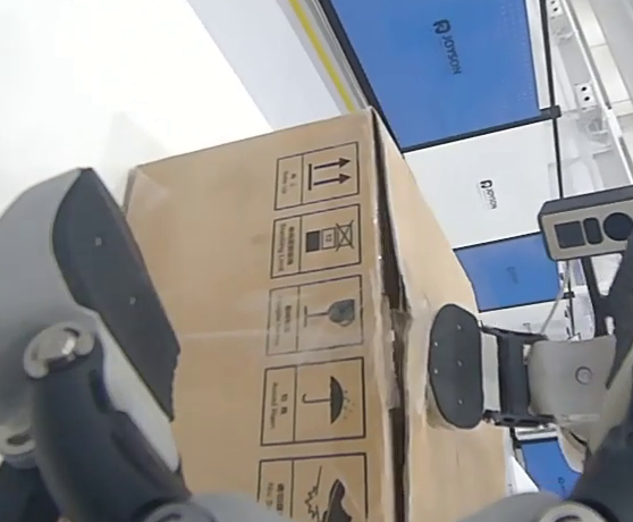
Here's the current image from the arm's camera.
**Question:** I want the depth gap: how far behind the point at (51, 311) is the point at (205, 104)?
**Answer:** Approx. 0.36 m.

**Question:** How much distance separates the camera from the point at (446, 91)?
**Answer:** Approx. 2.73 m.

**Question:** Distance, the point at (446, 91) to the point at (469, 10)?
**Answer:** Approx. 0.48 m.

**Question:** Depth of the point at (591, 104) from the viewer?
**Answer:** Approx. 6.26 m.

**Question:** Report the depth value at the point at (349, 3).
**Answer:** Approx. 2.35 m.

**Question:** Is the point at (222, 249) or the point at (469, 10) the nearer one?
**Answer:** The point at (222, 249).

